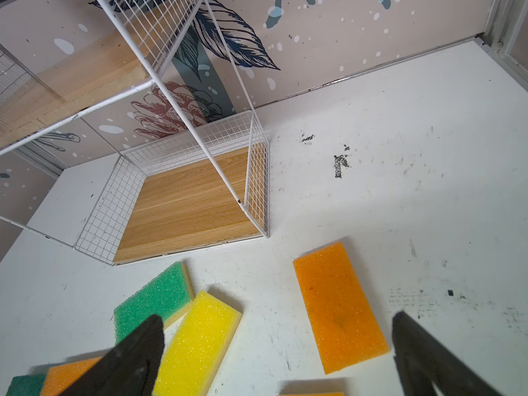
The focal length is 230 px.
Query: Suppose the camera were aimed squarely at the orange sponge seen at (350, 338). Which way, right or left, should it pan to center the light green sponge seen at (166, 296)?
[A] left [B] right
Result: [A] left
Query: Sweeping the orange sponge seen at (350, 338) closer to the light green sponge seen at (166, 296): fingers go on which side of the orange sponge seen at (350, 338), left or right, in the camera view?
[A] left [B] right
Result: [B] right
